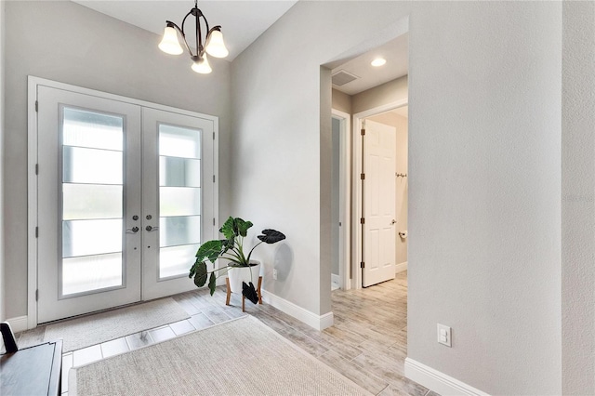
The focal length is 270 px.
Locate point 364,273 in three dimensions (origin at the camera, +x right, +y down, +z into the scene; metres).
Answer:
(0.95, 1.06, 3.75)

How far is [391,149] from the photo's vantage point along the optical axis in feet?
13.6

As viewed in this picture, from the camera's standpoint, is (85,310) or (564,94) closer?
(564,94)

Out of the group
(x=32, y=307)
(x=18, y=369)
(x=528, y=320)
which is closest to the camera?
(x=18, y=369)

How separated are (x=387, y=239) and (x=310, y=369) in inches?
102

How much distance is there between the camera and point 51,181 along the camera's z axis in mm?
2598

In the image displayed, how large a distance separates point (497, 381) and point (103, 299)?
3.49 meters

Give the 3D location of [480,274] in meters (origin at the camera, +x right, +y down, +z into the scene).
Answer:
(1.05, 0.44, 1.53)

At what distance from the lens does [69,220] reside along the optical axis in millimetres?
2697

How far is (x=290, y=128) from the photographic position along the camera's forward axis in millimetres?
2830

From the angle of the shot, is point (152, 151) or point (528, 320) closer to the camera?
point (528, 320)

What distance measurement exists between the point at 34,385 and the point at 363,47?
9.10 ft

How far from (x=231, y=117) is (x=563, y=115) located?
3545mm

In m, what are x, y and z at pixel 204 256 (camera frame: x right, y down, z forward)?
(-0.94, 0.59, 2.71)

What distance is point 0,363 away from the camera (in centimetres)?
116

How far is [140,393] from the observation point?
1675mm

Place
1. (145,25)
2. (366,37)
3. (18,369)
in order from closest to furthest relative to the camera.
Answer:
(18,369)
(366,37)
(145,25)

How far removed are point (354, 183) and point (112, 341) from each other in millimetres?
3117

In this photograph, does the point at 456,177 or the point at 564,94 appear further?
the point at 456,177

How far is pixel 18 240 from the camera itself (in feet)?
8.03

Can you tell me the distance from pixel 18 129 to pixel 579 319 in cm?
412

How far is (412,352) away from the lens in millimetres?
1834

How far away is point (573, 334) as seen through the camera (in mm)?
1121
